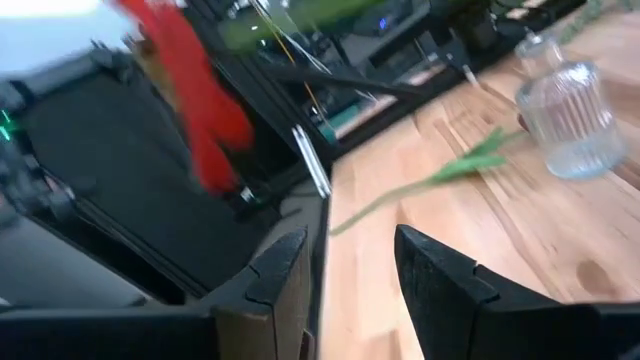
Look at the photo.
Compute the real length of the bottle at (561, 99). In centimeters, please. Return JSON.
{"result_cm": 13.3}
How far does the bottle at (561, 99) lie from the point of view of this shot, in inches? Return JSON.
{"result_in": 10.0}
